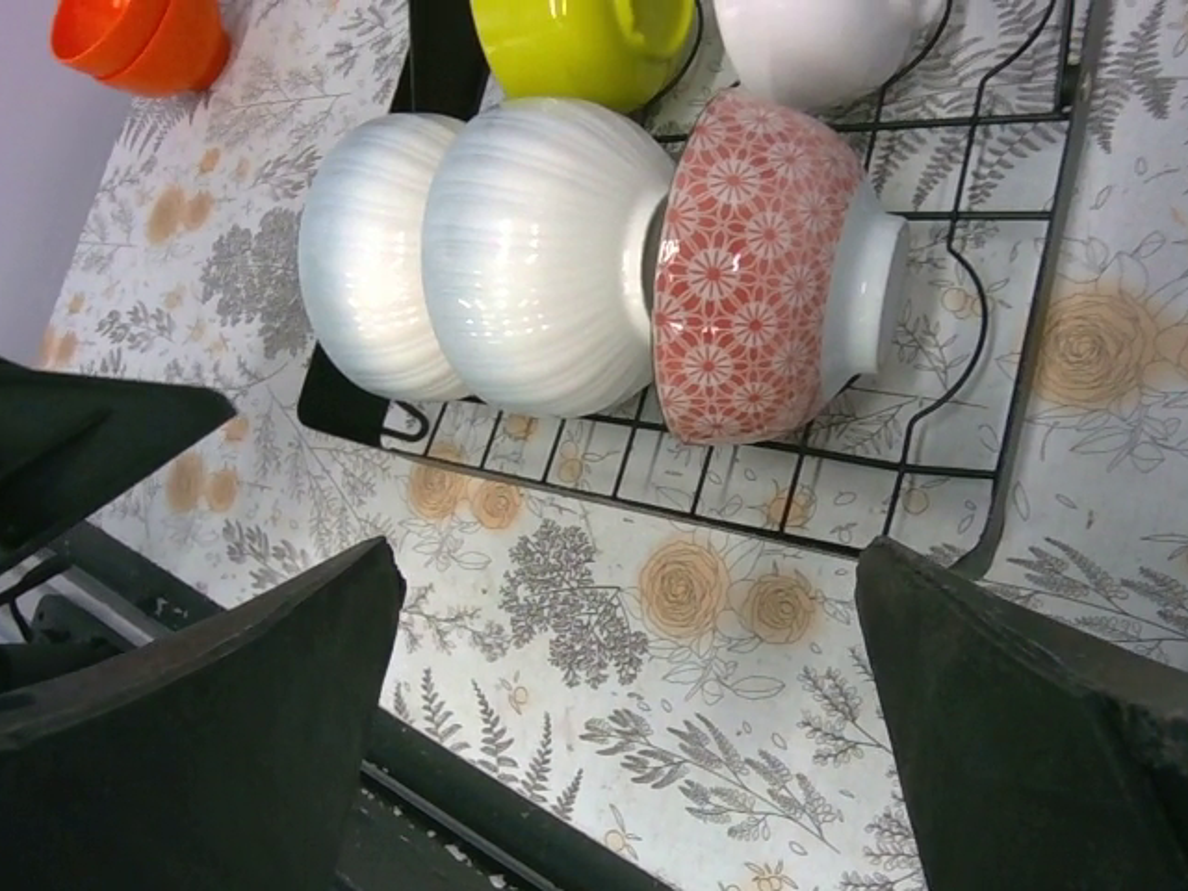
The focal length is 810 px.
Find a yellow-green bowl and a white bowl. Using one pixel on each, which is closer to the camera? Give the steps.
Yellow-green bowl: pixel (591, 51), depth ≈ 30.7 cm
White bowl: pixel (554, 175), depth ≈ 25.0 cm
Compare the depths: 25.0 < 30.7
Closer to the camera: white bowl
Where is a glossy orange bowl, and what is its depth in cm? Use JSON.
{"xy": [99, 47], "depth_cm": 52.6}
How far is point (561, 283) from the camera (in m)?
0.252
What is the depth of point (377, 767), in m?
0.395
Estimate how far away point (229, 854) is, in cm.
8.7
